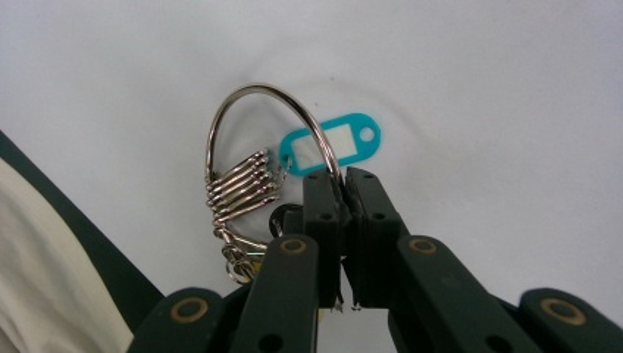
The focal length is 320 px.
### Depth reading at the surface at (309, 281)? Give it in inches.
2.4 inches.

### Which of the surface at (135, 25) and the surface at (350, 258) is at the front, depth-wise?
The surface at (350, 258).

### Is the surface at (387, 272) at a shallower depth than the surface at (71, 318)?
Yes.

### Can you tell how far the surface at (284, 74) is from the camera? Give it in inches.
5.8 inches.

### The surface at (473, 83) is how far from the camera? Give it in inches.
5.4 inches.

